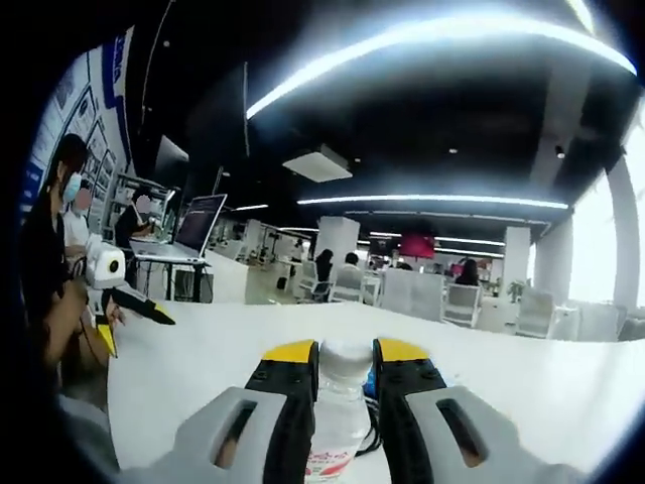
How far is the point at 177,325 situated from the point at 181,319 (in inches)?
1.71

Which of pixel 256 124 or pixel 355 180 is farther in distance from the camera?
pixel 355 180

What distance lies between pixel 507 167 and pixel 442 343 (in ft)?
10.97

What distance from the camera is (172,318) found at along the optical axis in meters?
0.38

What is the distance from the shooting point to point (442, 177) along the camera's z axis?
133.26 inches

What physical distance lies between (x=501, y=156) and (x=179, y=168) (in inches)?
150.06

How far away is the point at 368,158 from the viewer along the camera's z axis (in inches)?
130.64

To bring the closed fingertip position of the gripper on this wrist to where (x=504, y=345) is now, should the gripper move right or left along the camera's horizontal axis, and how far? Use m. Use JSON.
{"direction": "right", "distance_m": 0.594}

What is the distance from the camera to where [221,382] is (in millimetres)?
240

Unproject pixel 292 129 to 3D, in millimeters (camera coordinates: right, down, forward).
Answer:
(-761, -1707, 2766)

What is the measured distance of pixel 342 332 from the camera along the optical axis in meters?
0.64

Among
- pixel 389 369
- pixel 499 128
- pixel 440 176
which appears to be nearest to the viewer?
pixel 389 369

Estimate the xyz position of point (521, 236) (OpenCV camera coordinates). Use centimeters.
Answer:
(469.4, -23.1, 423.4)

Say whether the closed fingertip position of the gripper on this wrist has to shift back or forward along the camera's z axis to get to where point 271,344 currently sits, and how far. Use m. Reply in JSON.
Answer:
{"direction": "forward", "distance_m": 0.317}

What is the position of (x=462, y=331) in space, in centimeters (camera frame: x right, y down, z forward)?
(52.1, 38.1, 79.0)

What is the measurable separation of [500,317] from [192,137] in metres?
3.56

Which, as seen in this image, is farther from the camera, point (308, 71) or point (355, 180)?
point (355, 180)

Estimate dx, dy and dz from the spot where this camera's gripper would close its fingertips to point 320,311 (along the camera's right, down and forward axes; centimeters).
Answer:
(-10.9, 22.2, 74.2)

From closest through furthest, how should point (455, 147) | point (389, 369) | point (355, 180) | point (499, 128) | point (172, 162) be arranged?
1. point (389, 369)
2. point (172, 162)
3. point (499, 128)
4. point (455, 147)
5. point (355, 180)

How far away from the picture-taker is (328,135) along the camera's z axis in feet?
9.36

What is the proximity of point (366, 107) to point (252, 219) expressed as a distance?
3.88m

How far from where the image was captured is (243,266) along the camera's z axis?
1.99m

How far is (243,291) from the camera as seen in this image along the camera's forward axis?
1973 millimetres

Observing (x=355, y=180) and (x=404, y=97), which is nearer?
(x=404, y=97)

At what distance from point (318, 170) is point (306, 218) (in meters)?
1.65

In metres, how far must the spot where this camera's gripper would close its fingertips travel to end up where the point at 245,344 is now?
0.40

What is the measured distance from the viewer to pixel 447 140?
7.986 ft
